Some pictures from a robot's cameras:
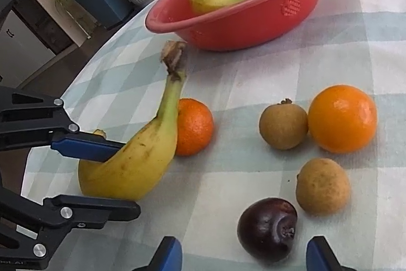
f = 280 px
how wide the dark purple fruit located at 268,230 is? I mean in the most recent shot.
approx. 2.7 cm
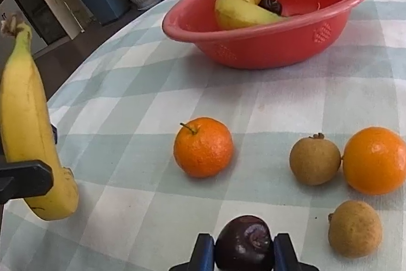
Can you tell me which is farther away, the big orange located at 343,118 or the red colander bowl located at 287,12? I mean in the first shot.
the red colander bowl
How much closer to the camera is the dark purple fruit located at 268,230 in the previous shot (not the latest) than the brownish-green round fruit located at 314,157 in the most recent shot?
2.4 cm
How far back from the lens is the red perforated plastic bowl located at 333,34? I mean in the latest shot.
approx. 20.4 cm
